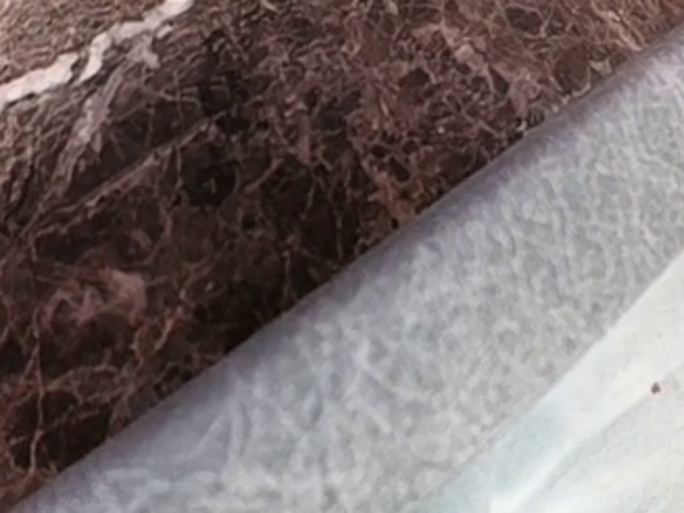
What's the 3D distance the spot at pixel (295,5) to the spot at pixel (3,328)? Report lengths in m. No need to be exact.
0.09 m
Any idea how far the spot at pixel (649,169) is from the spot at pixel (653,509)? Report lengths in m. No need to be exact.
0.10 m
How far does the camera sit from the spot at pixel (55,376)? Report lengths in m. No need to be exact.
0.12 m
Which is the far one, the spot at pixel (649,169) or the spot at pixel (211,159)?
The spot at pixel (211,159)
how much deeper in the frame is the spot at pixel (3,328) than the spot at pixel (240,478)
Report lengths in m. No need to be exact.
0.07 m
